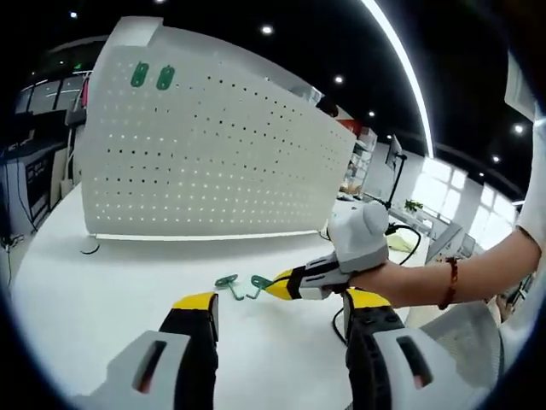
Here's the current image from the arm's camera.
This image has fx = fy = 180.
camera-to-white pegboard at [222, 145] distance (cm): 32.3
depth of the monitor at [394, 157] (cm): 174.9
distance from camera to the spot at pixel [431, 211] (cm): 392.1
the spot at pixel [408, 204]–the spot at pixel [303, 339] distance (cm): 405.0
